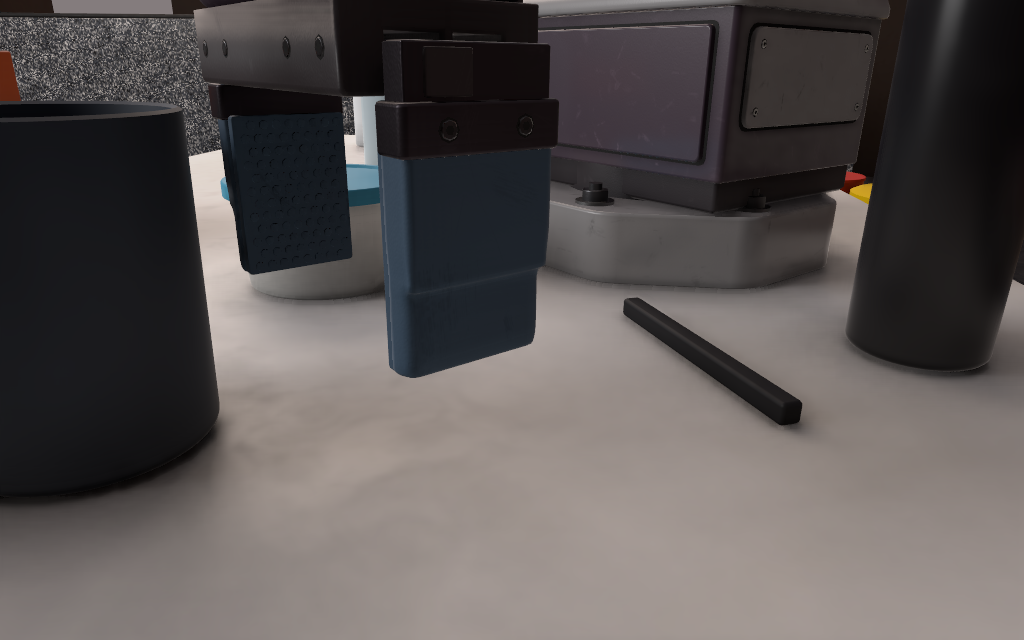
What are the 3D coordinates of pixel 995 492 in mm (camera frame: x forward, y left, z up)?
(230, -160, -57)

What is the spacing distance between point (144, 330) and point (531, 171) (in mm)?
139

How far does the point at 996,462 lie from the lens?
24.8cm

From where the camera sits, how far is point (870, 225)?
1.078 feet

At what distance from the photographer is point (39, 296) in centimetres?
19.7

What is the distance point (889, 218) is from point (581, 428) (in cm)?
17.5

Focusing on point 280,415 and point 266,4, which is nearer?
point 266,4

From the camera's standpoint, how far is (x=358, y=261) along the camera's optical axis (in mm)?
403

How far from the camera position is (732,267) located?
429mm

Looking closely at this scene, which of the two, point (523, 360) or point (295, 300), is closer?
point (523, 360)

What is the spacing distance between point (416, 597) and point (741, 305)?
28.7cm

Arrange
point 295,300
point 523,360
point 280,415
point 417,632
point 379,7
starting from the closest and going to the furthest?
point 379,7 < point 417,632 < point 280,415 < point 523,360 < point 295,300

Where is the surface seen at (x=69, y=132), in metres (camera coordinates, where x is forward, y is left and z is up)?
(0.189, 0.120, 0.051)

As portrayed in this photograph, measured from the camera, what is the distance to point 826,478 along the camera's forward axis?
0.24 m

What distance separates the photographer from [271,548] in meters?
0.20

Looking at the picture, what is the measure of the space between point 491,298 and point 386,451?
0.350 ft

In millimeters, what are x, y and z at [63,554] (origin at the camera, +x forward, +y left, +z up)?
(196, 126, -66)

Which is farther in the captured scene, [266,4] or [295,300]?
[295,300]

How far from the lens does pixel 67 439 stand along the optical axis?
0.21 metres

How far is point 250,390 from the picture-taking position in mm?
294

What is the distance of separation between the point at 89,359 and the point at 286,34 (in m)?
0.12

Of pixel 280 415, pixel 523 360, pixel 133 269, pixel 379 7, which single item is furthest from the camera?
pixel 523 360

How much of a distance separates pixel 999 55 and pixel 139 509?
35.0 cm
